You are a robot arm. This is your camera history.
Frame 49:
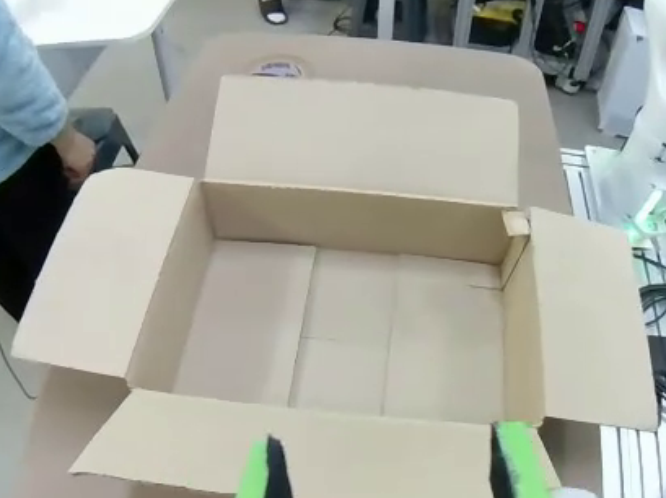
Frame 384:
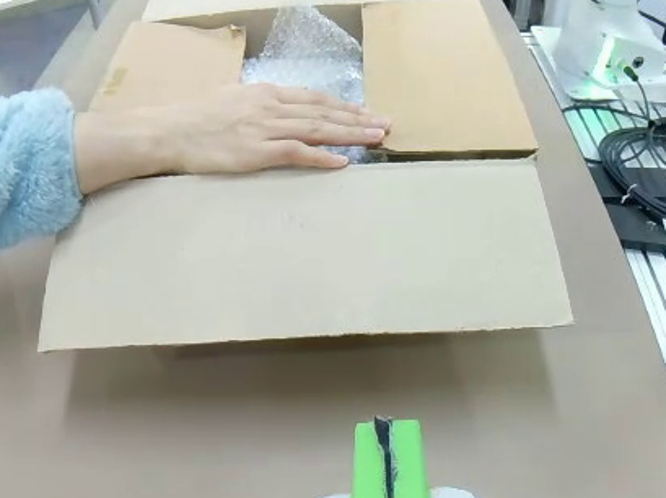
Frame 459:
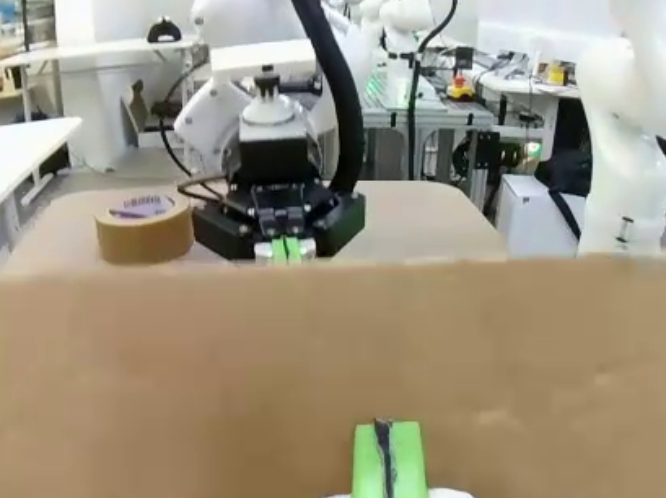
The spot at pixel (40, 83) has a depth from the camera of 329.6 centimeters.
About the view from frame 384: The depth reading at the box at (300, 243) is 36.2 centimeters.
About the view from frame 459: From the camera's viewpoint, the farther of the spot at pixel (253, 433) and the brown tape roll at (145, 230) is the brown tape roll at (145, 230).
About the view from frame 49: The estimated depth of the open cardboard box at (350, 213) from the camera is 64.2 centimeters.
